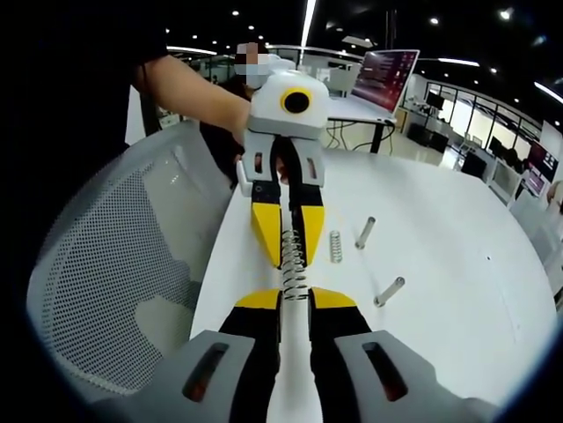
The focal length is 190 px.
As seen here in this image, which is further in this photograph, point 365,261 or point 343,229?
point 343,229

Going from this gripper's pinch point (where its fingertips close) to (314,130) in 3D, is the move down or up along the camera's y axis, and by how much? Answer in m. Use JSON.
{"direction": "up", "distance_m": 0.136}

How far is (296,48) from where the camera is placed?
4.005 metres

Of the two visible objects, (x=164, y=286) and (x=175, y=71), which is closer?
(x=164, y=286)

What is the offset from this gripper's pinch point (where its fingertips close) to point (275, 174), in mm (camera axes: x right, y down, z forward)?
(-16, -91, 35)

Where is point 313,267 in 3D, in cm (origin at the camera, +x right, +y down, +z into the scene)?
(3.3, 8.3, 24.5)

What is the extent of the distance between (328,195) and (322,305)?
313mm

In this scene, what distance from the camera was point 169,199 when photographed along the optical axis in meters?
0.221

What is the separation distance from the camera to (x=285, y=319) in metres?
0.186

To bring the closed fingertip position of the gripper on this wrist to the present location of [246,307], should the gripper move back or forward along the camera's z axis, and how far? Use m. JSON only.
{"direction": "back", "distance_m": 0.045}

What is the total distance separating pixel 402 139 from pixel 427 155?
0.866 meters

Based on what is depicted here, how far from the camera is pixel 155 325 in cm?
14.4

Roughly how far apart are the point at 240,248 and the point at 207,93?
0.240m

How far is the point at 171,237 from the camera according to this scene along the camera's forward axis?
21.3 centimetres

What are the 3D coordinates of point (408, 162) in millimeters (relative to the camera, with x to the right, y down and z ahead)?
(457, -171, 596)

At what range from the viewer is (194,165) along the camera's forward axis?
28.0cm

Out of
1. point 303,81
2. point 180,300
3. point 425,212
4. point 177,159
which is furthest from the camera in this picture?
point 425,212

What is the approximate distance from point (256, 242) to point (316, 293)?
0.185m

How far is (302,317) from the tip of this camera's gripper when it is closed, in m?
0.092

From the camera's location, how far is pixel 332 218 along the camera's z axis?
32.5 centimetres

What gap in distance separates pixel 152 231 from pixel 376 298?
0.990 feet

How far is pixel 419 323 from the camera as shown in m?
0.168

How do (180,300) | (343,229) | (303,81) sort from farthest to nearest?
(343,229) > (180,300) > (303,81)

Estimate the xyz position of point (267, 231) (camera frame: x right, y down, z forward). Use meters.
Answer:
(-0.016, 0.017, 0.134)

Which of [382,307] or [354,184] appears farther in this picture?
[354,184]

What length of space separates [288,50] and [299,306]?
6106 millimetres

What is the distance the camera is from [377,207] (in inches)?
14.20
